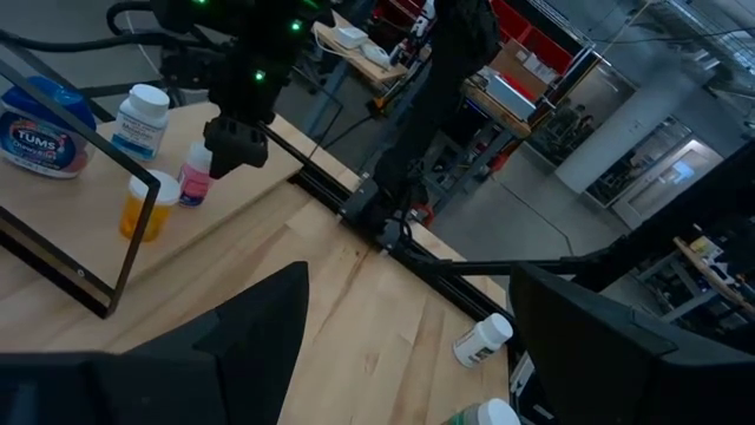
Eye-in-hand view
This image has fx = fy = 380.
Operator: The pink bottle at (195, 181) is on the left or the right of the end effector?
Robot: left
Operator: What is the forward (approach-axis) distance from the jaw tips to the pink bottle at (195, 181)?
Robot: approx. 0.335 meters
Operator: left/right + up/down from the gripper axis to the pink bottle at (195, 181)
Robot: left by 0.227 meters, down by 0.058 meters
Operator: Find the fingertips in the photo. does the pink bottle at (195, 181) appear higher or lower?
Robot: higher
